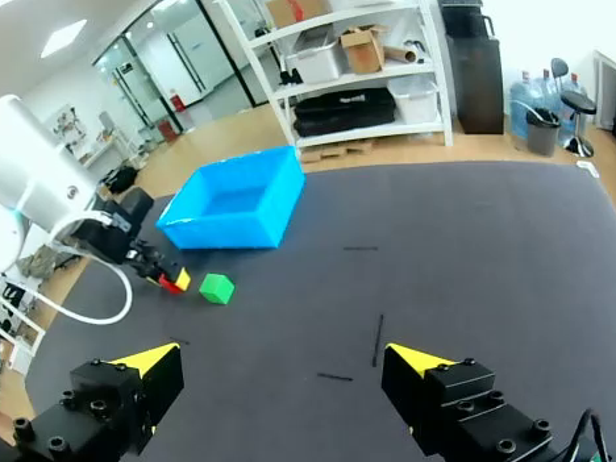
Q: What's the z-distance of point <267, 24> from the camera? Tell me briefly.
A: Estimated at 1418 mm.
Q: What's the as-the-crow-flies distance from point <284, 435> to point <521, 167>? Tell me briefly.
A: 493 mm
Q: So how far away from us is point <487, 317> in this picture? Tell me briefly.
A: Somewhere near 228 mm.
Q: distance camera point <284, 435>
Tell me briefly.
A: About 213 mm from the camera.
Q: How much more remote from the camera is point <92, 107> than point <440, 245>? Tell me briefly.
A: Around 3091 mm, I think.
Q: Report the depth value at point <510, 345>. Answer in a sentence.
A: It's 199 mm away.
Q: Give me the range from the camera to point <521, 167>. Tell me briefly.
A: 345 mm or so.
